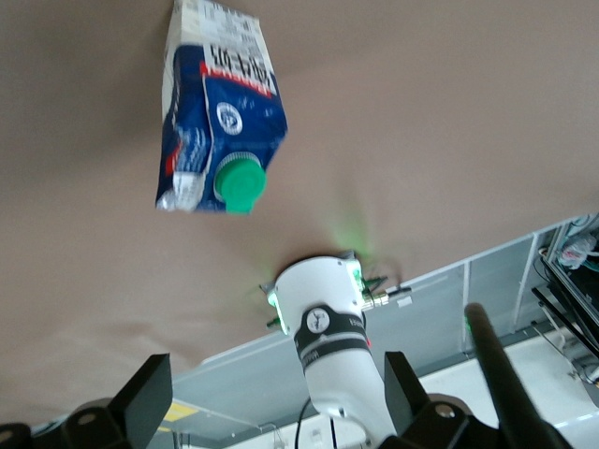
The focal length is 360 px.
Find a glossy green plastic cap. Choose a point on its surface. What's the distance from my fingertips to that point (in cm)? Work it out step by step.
Where the fingertips would meet: at (277, 357), depth: about 16.4 cm
Glossy green plastic cap: at (240, 183), depth: about 22.0 cm
Ahead = object depth - fingertip depth = 22.0 - 16.4 = 5.6 cm
Right of the fingertips: about -2.7 cm
Down from the fingertips: about -8.5 cm
Distance = sqrt(ahead^2 + right^2 + down^2) = sqrt(5.6^2 + (-2.7)^2 + (-8.5)^2) = 10.5 cm
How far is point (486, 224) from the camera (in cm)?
70.6
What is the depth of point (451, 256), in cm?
76.7
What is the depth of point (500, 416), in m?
0.099
